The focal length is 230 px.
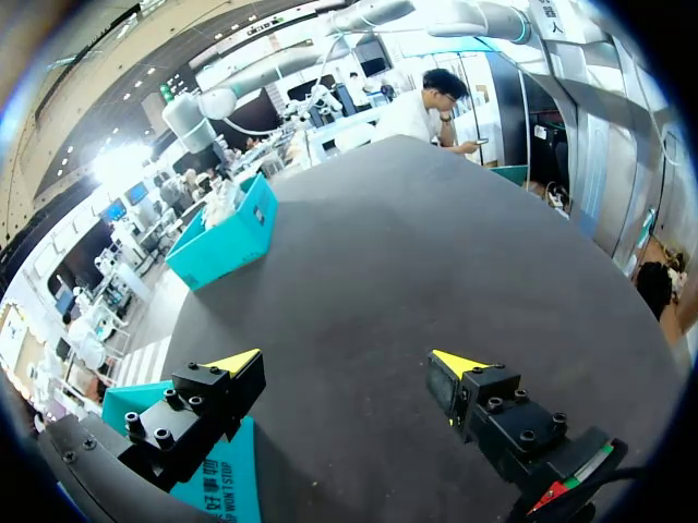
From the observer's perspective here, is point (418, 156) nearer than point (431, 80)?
Yes

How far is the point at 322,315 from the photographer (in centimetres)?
36.5

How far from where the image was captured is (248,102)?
4.54 m

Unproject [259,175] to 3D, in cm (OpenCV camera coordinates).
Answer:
(-30.9, -32.1, 72.7)

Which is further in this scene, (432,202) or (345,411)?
(432,202)

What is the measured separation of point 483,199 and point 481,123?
1.73 m

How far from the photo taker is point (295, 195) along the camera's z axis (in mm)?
825

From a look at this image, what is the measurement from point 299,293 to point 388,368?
22.7 centimetres

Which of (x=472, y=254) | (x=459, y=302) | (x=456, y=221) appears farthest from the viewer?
(x=456, y=221)

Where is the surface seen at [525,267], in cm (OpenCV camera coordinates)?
(27.6, 0.1, 27.9)

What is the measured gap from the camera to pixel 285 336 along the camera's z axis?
14.18 inches

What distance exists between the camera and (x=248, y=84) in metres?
0.50

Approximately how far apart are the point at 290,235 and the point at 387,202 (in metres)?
0.27

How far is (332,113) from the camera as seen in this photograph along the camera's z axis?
312.0cm

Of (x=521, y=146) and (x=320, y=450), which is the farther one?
(x=521, y=146)

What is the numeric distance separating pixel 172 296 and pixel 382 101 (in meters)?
5.57

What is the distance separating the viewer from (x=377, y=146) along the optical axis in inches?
37.27

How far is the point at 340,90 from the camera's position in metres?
2.85

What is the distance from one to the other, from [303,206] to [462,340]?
0.61 meters

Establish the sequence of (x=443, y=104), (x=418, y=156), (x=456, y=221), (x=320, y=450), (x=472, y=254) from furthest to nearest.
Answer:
(x=443, y=104) > (x=418, y=156) > (x=456, y=221) > (x=472, y=254) > (x=320, y=450)

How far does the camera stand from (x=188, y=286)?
0.58 meters

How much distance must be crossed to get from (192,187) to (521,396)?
661.3 cm

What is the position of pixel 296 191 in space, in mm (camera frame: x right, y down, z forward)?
(-199, -298, 859)
